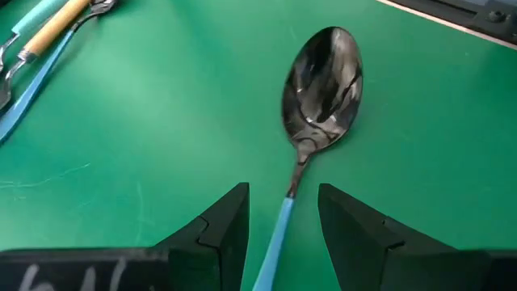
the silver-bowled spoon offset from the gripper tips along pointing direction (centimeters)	3.8
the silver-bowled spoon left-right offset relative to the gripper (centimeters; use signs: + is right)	+2.2
